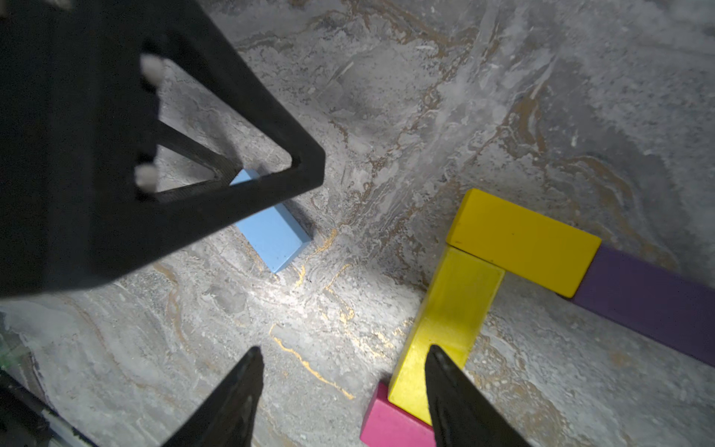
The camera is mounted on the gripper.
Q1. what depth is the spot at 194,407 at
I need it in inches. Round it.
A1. The depth at the spot at 194,407 is 8 inches.

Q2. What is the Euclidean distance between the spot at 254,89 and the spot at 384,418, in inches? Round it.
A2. The Euclidean distance from the spot at 254,89 to the spot at 384,418 measures 7 inches.

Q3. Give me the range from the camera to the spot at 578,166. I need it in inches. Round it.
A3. As far as I can tell, the spot at 578,166 is 5 inches from the camera.

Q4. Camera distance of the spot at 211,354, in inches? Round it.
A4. The distance between the lens and the spot at 211,354 is 7 inches.

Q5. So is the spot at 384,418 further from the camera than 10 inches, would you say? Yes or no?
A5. No.

